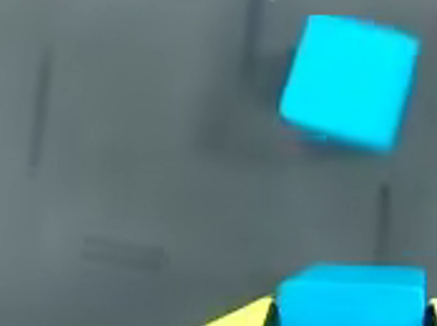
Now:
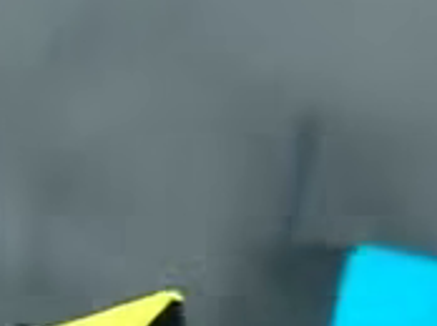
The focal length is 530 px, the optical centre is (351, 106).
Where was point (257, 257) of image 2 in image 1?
[229, 89]
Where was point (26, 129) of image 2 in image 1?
[41, 30]
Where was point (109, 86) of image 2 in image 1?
out of view
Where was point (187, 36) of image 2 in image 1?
out of view
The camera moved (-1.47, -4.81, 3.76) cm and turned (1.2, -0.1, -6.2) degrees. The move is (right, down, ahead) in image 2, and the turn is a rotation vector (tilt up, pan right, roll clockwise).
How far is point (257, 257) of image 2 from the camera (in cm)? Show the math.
Match in image 1: (229, 89)
Lens distortion: too large to triangulate
Estimated depth ~ 13.9 cm
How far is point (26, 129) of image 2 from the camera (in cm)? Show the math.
Match in image 1: (41, 30)
Lens distortion: too large to triangulate
Estimated depth ~ 15.1 cm
